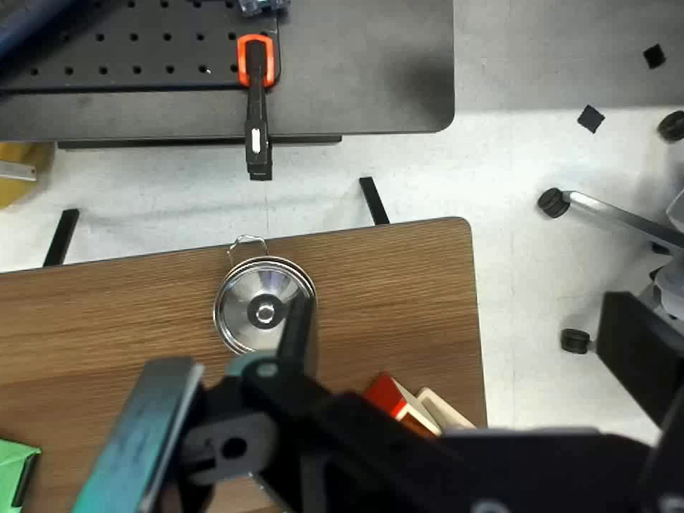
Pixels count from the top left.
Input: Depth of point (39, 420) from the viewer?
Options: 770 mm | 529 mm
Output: 529 mm
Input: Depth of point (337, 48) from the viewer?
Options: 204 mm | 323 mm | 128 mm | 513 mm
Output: 513 mm
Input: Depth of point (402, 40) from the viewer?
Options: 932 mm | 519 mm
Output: 519 mm
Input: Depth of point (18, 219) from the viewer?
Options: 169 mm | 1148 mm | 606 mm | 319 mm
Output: 1148 mm
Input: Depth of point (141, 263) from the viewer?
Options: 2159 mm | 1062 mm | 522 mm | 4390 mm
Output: 522 mm
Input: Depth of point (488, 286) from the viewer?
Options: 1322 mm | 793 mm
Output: 1322 mm
